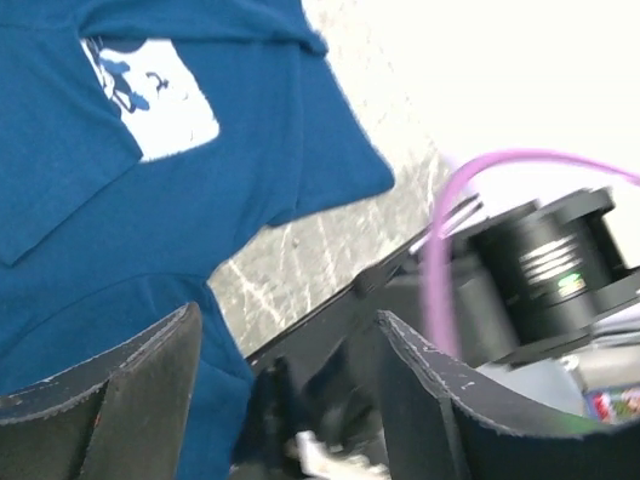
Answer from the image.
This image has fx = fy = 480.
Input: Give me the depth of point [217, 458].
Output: 37.4 centimetres.
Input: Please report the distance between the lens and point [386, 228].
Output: 66.0 centimetres.
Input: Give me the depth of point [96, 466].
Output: 7.5 centimetres.
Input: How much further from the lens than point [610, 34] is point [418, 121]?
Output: 15.3 centimetres.
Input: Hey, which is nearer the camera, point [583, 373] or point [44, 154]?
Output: Point [44, 154].
